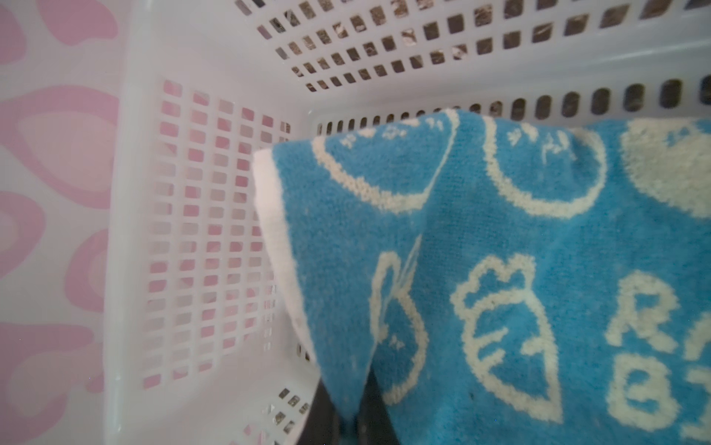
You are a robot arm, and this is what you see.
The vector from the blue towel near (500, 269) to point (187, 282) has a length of 6.5 in.
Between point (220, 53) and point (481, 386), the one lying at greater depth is point (220, 53).
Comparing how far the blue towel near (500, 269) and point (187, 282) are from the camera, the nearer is the blue towel near (500, 269).
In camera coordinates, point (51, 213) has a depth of 6.0 in.
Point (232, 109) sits 6.3 in from the camera.
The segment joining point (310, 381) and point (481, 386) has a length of 4.8 in.
